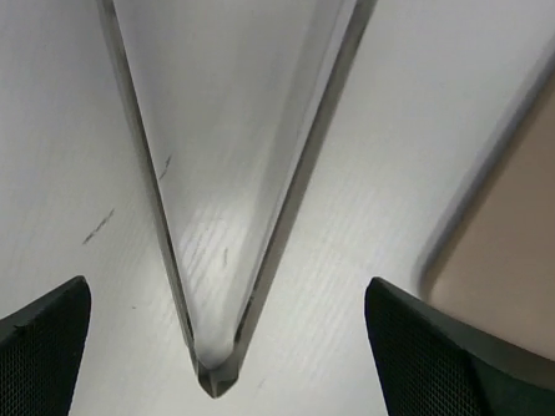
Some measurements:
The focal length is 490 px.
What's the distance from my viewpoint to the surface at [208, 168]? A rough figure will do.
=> 0.24 m
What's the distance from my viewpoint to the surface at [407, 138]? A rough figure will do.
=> 0.25 m
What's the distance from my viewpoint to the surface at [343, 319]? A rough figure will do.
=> 0.28 m
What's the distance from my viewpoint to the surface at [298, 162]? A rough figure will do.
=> 0.25 m
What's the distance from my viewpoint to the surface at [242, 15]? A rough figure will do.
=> 0.22 m
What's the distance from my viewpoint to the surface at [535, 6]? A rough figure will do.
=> 0.25 m
